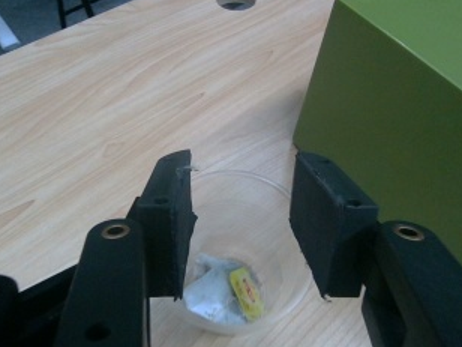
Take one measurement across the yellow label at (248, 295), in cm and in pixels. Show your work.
Actual size ~ 3.2 cm
Endpoints: (237, 269), (257, 317)
Size in the image = sqrt((257 - 237)**2 + (317 - 269)**2) = 52 px
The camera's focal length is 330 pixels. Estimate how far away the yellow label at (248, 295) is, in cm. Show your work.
Depth = focal length * actual size / size in the image = 330 * 3.2 / 52 = 20.3 cm
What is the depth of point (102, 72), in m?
0.34
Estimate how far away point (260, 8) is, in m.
0.40
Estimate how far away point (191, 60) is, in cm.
34.6
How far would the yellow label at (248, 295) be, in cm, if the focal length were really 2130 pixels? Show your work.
Depth = focal length * actual size / size in the image = 2130 * 3.2 / 52 = 131.1 cm
